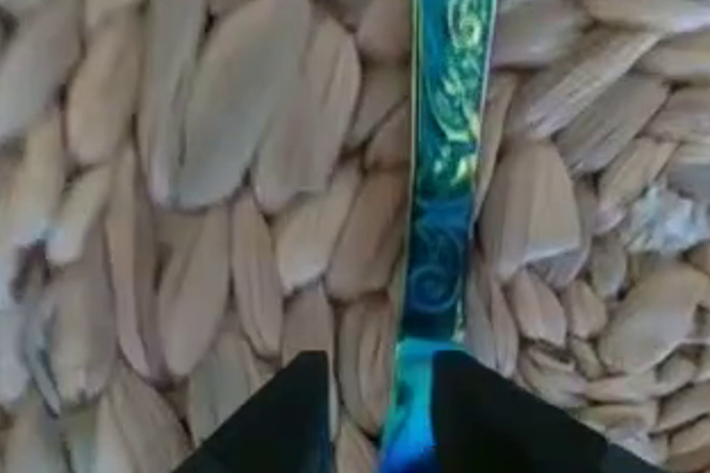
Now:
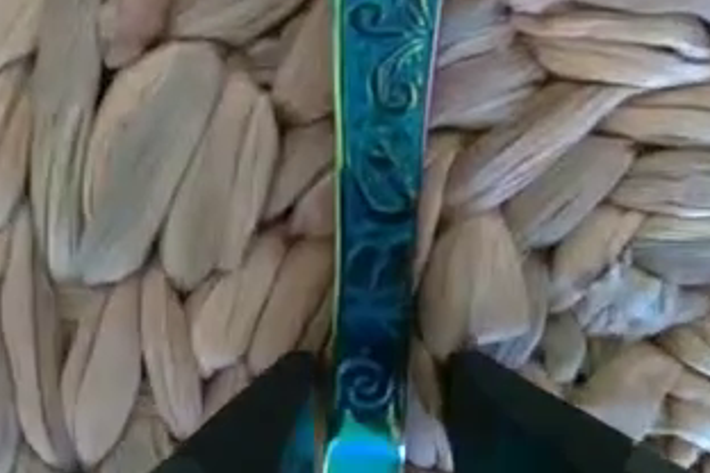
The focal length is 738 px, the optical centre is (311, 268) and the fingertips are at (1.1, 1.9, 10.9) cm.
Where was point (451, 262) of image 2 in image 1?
[510, 187]
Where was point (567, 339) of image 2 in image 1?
[610, 258]
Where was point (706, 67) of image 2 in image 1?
out of view
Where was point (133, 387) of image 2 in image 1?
[221, 305]
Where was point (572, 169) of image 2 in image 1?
[613, 103]
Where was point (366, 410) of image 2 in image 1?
[432, 313]
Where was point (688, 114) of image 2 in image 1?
out of view
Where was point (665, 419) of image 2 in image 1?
[697, 329]
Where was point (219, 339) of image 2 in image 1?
[301, 260]
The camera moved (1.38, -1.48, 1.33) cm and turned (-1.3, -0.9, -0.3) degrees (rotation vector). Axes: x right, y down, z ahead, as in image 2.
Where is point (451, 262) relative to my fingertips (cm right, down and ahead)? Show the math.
Same point in image 1: (510, 187)
Lens distortion: small
Without the rotation = (510, 187) rotated by (1.3, 0.9, 0.3) degrees = (524, 171)
Disparity in y = 171 − 262 = -91 px
Pixels from centre = 171 − 268 = -97 px
Depth = (focal length × move down − pixels from centre × move ahead) / disparity = (738 × (-1.48) − (-97) × 1.33) / (-91) = (-1092.24 − (-129.01)) / (-91) = -963.23 / (-91) = 10.6 cm
Right of the camera = (x − centre x) × depth / focal length = (451 − 311) × 10.6 / 738 = 2.0 cm
Down from the camera = (y − centre y) × depth / focal length = (262 − 268) × 10.6 / 738 = -0.1 cm
From the fingertips = (right, down, depth) − fingertips = (2.0, -0.1, 10.6) − (1.1, 1.9, 10.9) = (0.9, -2.0, -0.3) cm
Would closing now pinch that exact spot? no
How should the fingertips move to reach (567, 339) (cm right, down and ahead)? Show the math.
Same point in image 1: (610, 258)
Lens distortion: small
Without the rotation = (610, 258) rotated by (1.3, 0.9, 0.3) degrees = (624, 243)
Disparity in y = 243 − 339 = -96 px
Pixels from centre = 243 − 268 = -25 px
Depth = (focal length × move down − pixels from centre × move ahead) / disparity = (738 × (-1.48) − (-25) × 1.33) / (-96) = (-1092.24 − (-33.25)) / (-96) = -1058.99 / (-96) = 11.0 cm
Right of the camera = (x − centre x) × depth / focal length = (567 − 311) × 11.0 / 738 = 3.8 cm
Down from the camera = (y − centre y) × depth / focal length = (339 − 268) × 11.0 / 738 = 1.1 cm
From the fingertips = (right, down, depth) − fingertips = (3.8, 1.1, 11.0) − (1.1, 1.9, 10.9) = (2.7, -0.8, 0.1) cm
Would closing now pinch that exact spot? maybe
